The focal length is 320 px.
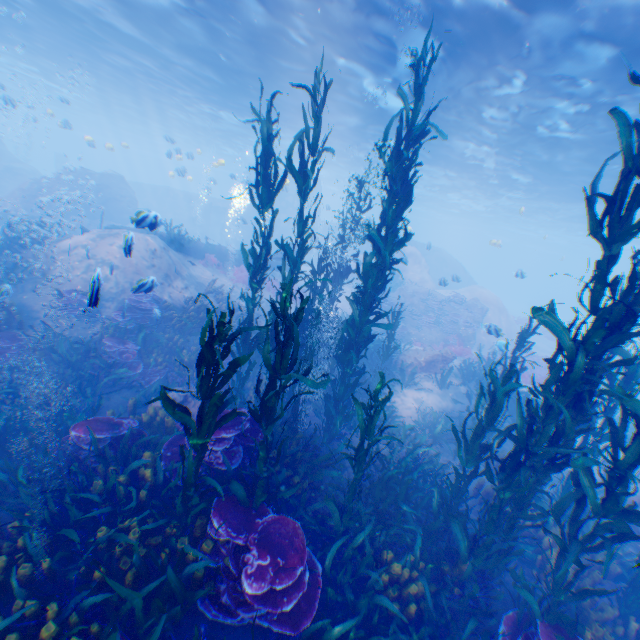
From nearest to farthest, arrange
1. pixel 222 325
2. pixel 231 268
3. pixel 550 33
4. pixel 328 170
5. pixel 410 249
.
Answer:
pixel 222 325 < pixel 550 33 < pixel 231 268 < pixel 410 249 < pixel 328 170

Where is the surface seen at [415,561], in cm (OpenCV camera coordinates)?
(168, 424, 562)

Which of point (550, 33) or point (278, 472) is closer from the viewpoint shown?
point (278, 472)

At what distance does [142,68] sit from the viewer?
20766 millimetres

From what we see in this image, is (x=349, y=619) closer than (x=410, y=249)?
Yes

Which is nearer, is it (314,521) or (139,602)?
(139,602)

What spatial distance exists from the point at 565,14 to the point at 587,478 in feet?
38.3

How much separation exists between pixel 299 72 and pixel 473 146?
1159 centimetres

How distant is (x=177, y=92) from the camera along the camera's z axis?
78.8 ft

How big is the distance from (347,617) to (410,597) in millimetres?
1131

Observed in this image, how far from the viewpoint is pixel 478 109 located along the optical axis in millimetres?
15195

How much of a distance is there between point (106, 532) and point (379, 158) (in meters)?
31.2

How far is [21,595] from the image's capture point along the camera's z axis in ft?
12.1

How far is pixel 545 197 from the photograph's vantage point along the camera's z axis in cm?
2822

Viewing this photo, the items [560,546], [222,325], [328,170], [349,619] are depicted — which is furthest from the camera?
[328,170]

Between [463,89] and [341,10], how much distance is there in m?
6.26

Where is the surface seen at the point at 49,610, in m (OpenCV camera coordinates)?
(-2.95, 3.16, 3.49)

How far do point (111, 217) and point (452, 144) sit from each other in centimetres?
2550

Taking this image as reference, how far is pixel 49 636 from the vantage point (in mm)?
3277

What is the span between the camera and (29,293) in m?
11.0

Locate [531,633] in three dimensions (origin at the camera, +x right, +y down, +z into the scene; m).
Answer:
(3.32, 4.92, 5.02)

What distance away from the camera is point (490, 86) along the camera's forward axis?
13016 mm

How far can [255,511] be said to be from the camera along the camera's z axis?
16.1ft
